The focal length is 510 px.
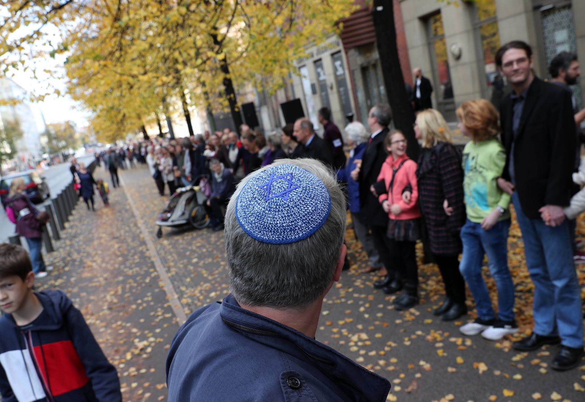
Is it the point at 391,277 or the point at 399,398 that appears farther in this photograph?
the point at 391,277

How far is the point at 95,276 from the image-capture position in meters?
10.9

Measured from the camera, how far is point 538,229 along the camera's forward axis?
4008 millimetres

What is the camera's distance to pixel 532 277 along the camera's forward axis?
4230 millimetres

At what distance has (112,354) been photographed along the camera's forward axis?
666cm

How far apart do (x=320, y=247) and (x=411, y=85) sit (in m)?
18.7

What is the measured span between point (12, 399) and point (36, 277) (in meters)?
9.51

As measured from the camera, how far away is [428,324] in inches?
211

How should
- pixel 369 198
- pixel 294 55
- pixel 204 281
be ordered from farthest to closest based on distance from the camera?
1. pixel 294 55
2. pixel 204 281
3. pixel 369 198

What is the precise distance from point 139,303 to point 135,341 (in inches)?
64.7

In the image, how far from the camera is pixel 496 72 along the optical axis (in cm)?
1561

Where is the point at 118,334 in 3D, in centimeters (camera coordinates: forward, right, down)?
(735, -253, 193)

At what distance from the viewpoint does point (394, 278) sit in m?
6.57

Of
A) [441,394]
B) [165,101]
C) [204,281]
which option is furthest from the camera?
[165,101]

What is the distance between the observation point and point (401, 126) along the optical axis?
6867 mm

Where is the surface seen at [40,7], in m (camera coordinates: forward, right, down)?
(7.62, -3.80, -2.92)

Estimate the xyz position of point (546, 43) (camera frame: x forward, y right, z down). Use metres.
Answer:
(13.81, 6.93, -4.29)

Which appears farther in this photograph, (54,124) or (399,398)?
(54,124)

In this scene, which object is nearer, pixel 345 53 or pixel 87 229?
pixel 87 229

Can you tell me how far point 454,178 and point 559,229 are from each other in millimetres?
1133

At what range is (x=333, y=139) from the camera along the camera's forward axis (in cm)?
954

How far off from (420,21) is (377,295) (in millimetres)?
14777

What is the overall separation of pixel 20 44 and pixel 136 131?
4880 cm
